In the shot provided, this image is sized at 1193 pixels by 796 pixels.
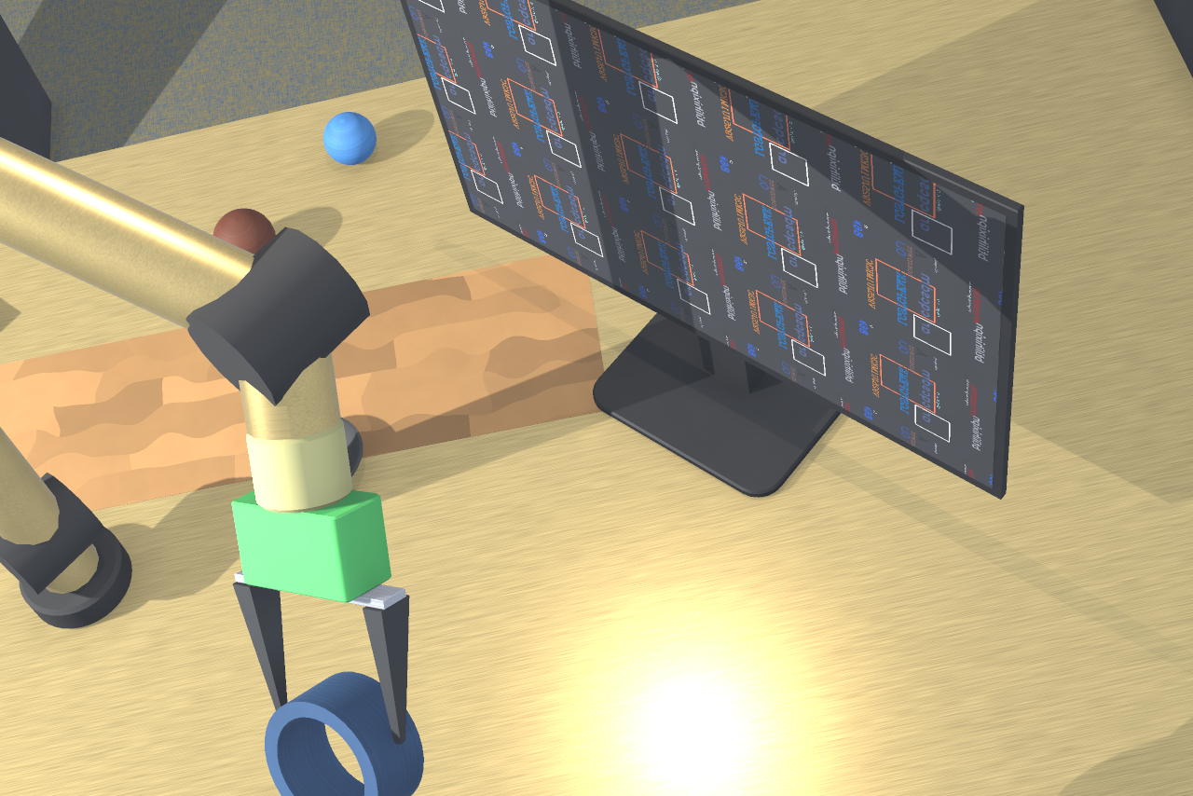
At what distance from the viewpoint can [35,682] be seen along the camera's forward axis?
65.23 inches

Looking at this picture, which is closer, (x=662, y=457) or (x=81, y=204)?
(x=81, y=204)

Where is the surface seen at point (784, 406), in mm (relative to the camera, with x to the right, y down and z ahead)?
(179, 8, 1687)

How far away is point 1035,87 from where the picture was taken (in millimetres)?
1878

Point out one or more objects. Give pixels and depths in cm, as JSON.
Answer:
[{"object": "monitor", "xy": [735, 242], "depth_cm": 148.3}]

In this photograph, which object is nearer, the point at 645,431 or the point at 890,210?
the point at 890,210

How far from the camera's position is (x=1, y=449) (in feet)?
4.932

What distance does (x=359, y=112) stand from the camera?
2016 millimetres

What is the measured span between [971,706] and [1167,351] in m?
0.411

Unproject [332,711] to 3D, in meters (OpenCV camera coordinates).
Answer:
(-0.171, 0.203, 1.146)

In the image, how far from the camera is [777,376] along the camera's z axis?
161.3 cm

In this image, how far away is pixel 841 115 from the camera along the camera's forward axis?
1.898 metres

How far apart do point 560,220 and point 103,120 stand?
201.5 centimetres

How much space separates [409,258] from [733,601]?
54.5 cm

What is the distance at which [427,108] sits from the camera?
6.568 feet

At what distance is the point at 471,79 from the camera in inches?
62.13

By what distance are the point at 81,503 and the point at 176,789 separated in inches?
10.71
